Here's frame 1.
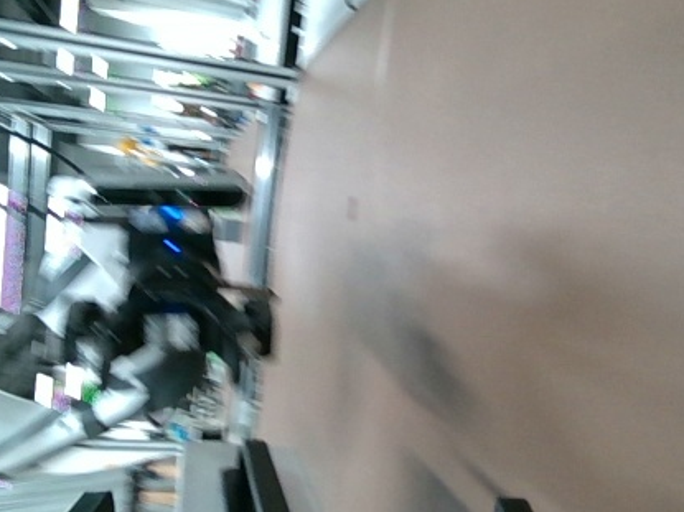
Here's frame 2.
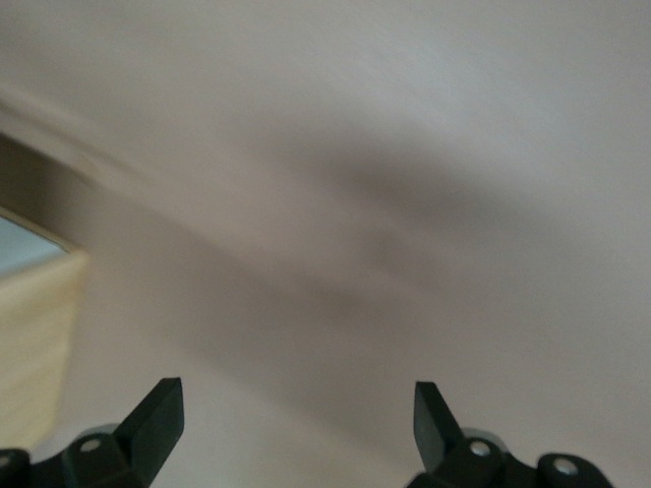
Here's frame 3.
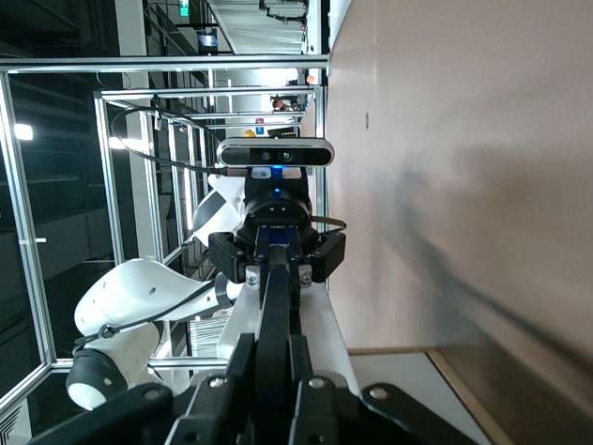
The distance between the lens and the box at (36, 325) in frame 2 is 0.354 metres.
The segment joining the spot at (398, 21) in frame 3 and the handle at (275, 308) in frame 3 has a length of 0.440 metres.
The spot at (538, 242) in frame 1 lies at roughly 0.368 metres from the camera.
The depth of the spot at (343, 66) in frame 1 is 0.921 metres.
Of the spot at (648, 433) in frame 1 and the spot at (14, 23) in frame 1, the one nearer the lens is the spot at (648, 433) in frame 1.
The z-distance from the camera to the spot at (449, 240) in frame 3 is 0.333 metres.
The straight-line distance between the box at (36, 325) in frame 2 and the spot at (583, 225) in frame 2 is 0.461 metres.
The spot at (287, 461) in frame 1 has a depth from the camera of 0.292 metres.
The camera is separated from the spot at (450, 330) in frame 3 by 0.335 metres.
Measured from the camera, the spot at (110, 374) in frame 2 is 0.418 metres away.
